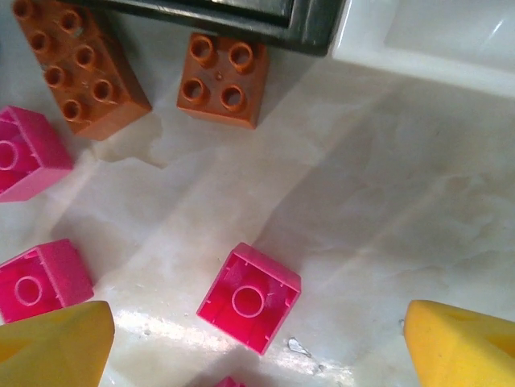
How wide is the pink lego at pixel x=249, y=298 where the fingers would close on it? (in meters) 0.031 m.
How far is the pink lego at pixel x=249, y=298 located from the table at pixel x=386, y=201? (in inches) 2.9 in.
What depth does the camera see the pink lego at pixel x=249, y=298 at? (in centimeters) 12.9 cm.
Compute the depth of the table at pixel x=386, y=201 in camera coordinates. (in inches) 5.5 in.
